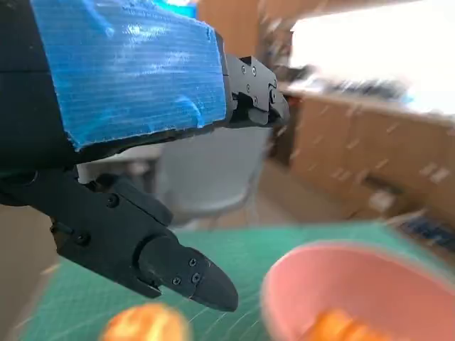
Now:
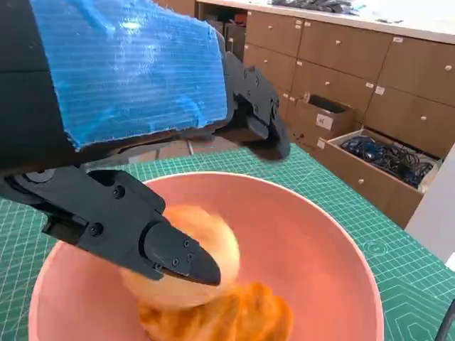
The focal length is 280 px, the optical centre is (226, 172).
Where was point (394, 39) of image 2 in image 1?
[447, 132]
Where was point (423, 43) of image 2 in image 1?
out of view
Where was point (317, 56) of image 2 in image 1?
[369, 141]
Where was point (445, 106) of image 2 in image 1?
out of view
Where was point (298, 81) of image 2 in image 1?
[350, 163]
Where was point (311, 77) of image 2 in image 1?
[362, 160]
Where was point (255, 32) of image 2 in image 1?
[306, 117]
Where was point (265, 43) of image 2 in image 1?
[316, 127]
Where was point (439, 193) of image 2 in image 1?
out of view
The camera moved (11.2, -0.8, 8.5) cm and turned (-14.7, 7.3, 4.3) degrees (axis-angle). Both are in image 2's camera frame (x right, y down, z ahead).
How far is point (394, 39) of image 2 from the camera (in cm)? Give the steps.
Same point in image 1: (447, 132)
Lens distortion: small
Without the rotation = (447, 132) rotated by (14.7, -7.3, -4.3) degrees = (402, 46)
Parallax in x = 402 - 394 = 8 px, too small to triangulate
Estimated depth ≈ 150.0 cm
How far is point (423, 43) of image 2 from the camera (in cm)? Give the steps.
Same point in image 1: out of view, so can't triangulate
Estimated depth ≈ 141.2 cm
